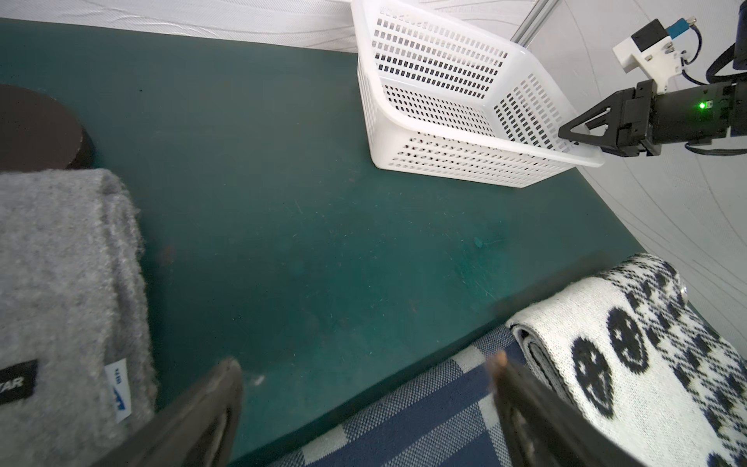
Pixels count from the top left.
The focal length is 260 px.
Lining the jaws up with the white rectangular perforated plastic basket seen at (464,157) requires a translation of 11.8 centimetres right and 1.4 centimetres up.
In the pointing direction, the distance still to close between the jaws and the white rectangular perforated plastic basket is 26.9 centimetres.
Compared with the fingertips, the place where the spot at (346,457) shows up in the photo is lower.
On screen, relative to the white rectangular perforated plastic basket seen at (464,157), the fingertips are lower.
